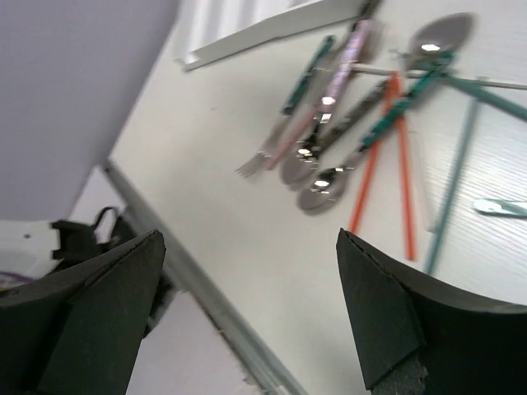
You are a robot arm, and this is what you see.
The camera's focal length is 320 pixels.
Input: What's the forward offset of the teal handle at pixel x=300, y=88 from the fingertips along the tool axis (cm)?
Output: That'd be 29.7 cm.
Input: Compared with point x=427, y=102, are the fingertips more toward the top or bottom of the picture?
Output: The fingertips are closer to the bottom edge than point x=427, y=102.
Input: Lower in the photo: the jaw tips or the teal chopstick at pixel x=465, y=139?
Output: In the photo, the jaw tips appear lower than the teal chopstick at pixel x=465, y=139.
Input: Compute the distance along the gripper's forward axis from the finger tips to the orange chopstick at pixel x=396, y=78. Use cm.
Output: 23.7 cm forward.
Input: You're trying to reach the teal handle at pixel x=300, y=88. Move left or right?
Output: Easy: right.
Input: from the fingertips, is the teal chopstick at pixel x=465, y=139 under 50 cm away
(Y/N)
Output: Y
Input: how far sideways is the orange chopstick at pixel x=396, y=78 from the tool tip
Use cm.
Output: 14.6 cm right or so.
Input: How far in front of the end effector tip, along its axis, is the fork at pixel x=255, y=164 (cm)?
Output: I'd say 24.1 cm.
